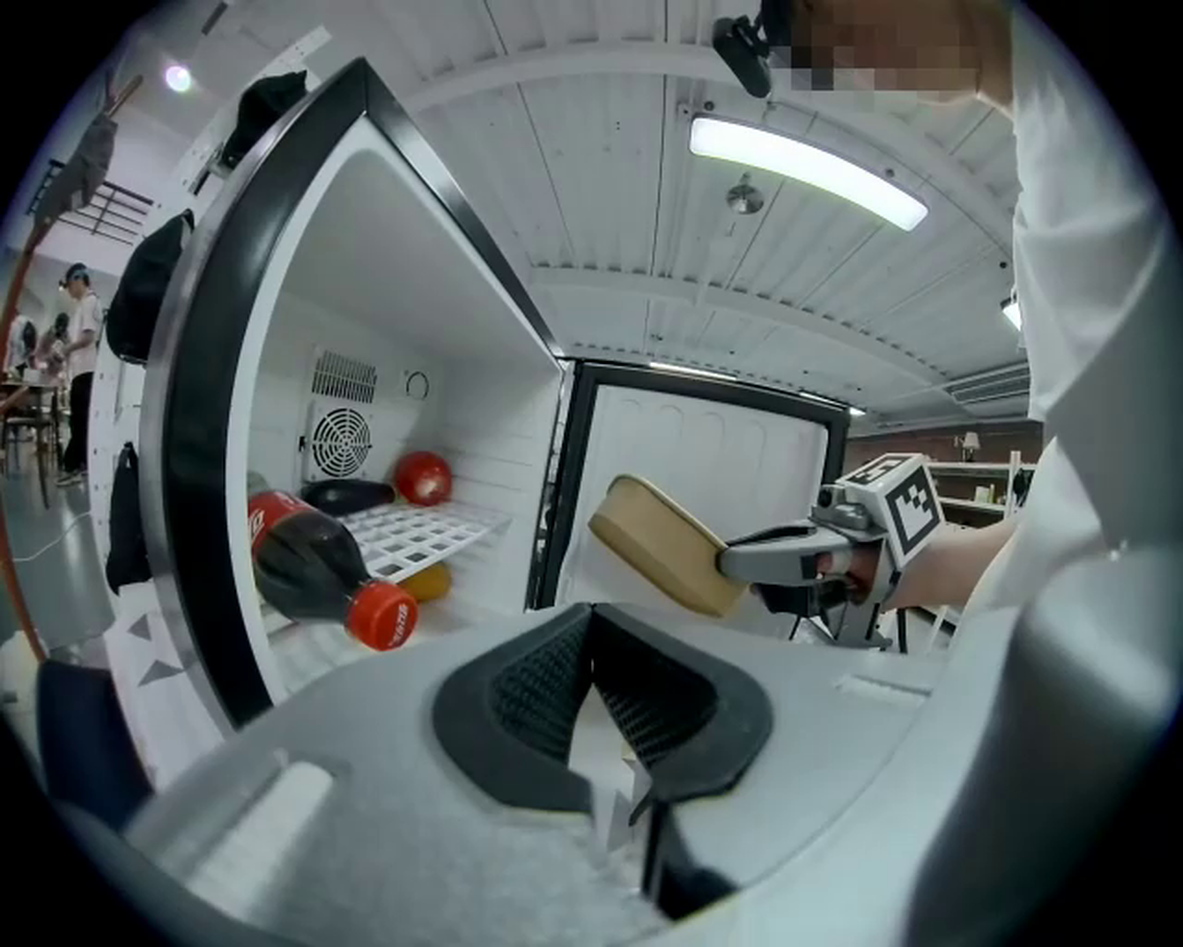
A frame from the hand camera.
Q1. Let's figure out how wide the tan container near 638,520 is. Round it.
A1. 6 cm, roughly.

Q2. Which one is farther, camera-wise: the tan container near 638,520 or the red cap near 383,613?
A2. The tan container, it's more distant.

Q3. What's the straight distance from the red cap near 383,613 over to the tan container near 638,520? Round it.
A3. approx 18 cm

